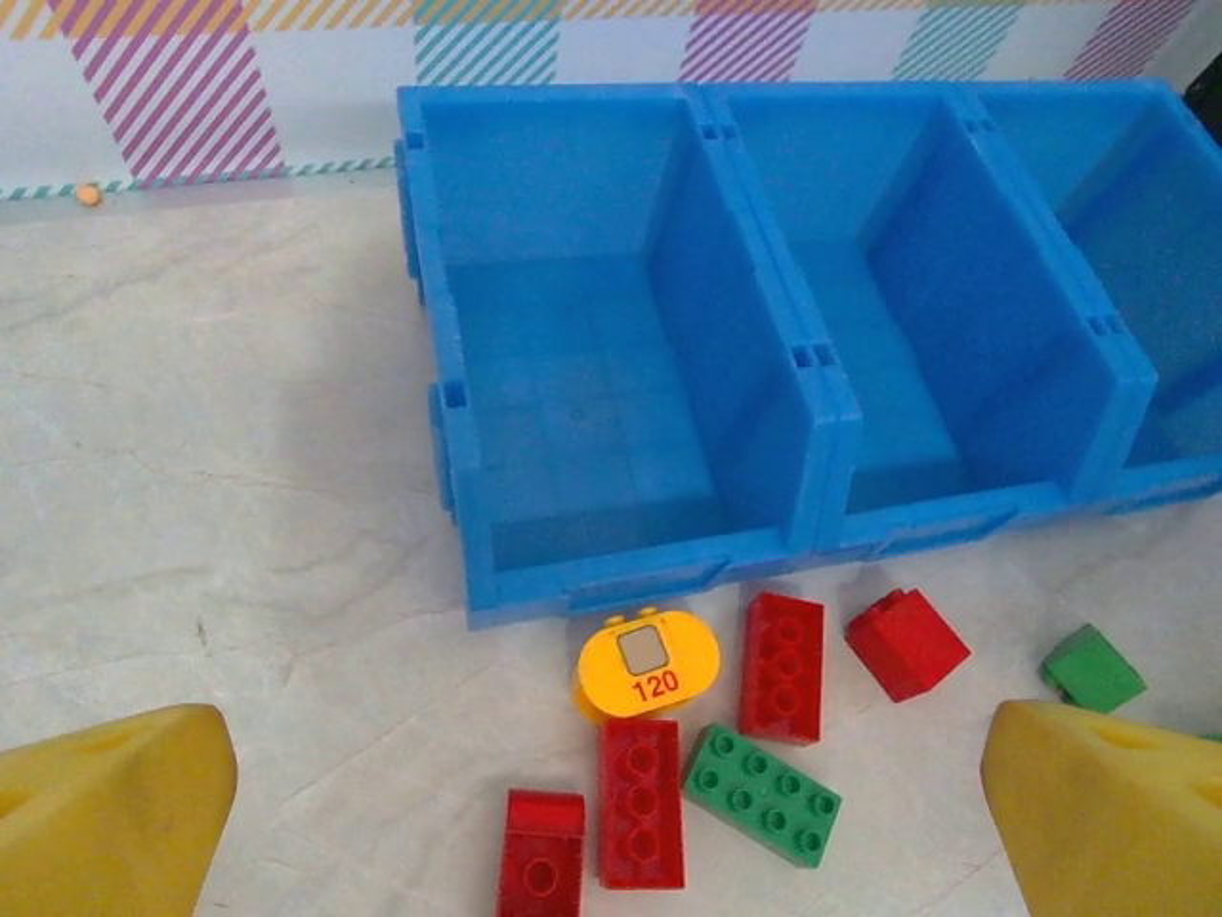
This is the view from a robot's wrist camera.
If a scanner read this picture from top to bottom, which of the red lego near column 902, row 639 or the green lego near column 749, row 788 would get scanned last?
The green lego.
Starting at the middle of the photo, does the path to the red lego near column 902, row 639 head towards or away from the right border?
Towards.
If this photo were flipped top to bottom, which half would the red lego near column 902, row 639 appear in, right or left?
Right.
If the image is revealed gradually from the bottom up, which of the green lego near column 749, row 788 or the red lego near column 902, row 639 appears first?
The green lego.
